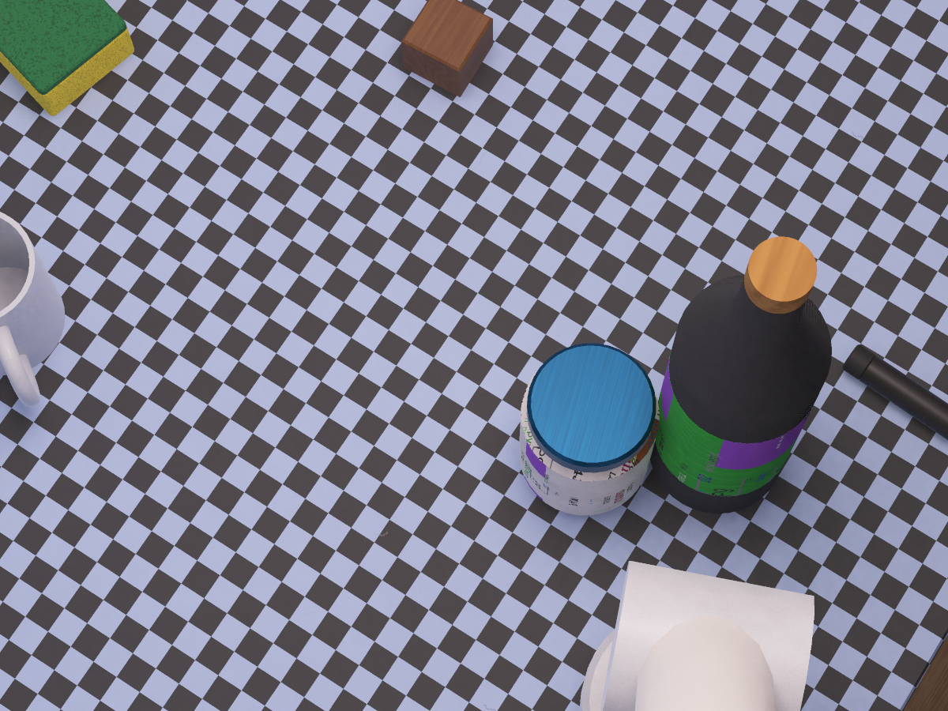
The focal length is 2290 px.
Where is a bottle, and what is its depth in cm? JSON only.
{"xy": [742, 381], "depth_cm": 107.5}
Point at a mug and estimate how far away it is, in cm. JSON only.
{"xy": [28, 314], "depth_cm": 123.7}
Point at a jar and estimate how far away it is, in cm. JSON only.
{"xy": [588, 429], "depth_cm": 118.2}
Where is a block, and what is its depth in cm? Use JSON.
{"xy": [447, 43], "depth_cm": 131.7}
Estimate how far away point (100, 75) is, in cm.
134.8
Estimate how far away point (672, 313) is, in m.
1.309
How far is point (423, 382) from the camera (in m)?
1.297
